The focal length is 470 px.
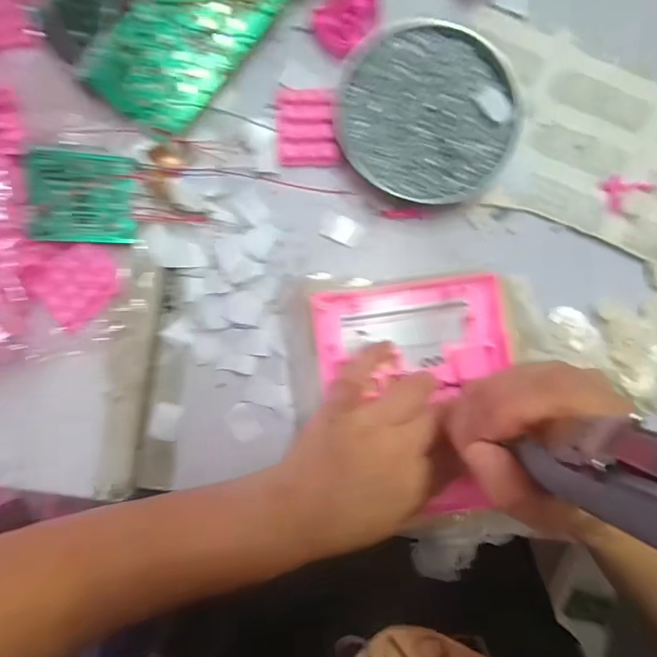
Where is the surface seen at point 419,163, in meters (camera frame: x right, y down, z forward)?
(0.070, -0.127, 0.367)

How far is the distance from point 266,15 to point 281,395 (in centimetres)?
28.6

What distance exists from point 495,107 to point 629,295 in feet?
0.596

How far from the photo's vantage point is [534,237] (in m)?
0.378

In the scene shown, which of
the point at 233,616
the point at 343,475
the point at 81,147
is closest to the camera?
the point at 343,475

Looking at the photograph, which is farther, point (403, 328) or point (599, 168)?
point (599, 168)

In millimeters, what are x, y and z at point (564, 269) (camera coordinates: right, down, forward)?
(187, -46, 378)

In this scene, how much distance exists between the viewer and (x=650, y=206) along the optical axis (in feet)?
1.253

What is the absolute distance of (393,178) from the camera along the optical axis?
14.39 inches

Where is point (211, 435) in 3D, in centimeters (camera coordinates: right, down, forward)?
(-9.2, 8.4, 35.9)

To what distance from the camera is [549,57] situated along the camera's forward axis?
0.383m

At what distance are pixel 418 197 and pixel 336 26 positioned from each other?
0.146 m

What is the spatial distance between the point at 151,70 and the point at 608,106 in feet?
1.177

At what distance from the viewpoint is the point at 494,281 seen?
13.05 inches

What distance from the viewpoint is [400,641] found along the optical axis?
0.261 metres

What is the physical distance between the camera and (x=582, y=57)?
0.388 meters

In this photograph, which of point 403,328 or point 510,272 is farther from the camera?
point 510,272

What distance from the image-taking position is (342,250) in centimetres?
37.3

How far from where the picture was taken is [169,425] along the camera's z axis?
0.356 m

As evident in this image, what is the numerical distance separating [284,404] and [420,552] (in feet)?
0.487

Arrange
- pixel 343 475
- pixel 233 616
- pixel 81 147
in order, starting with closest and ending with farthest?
1. pixel 343 475
2. pixel 81 147
3. pixel 233 616

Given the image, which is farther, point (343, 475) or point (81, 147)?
point (81, 147)

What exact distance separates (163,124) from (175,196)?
0.174 ft
